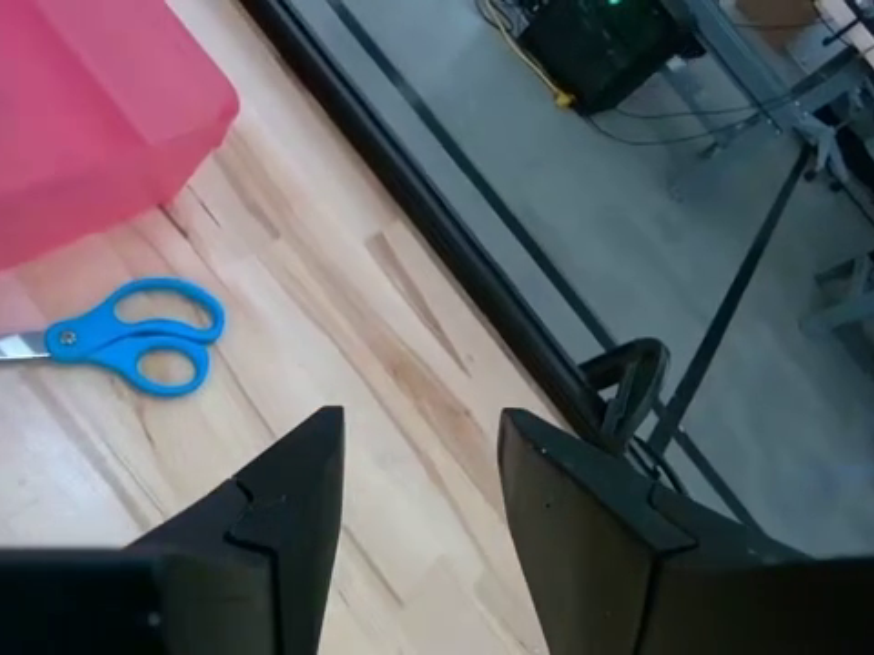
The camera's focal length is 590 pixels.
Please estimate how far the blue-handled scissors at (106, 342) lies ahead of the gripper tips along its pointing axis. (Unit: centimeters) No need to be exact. About 14 cm along the axis.
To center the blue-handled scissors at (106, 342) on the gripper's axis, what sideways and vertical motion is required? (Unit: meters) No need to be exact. The gripper should go 0.12 m to the left and 0.04 m down.
